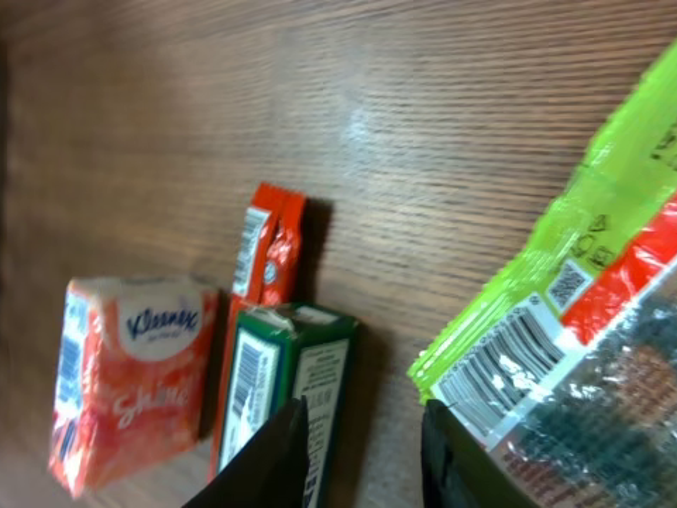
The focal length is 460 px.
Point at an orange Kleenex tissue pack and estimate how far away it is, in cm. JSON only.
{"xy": [137, 332], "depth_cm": 15.9}
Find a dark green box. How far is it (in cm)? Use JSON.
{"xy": [298, 336], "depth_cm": 13.2}
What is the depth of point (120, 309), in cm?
15.3
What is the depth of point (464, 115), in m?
0.137
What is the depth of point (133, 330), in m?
0.158
